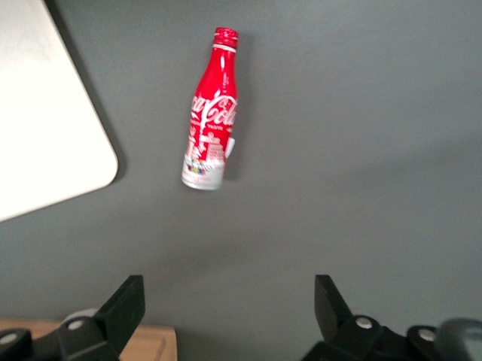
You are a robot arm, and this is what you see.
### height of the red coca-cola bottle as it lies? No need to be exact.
5 centimetres

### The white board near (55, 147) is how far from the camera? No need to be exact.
39 centimetres

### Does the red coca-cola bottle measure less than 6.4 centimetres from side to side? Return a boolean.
true

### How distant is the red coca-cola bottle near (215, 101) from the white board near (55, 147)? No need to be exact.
23 centimetres

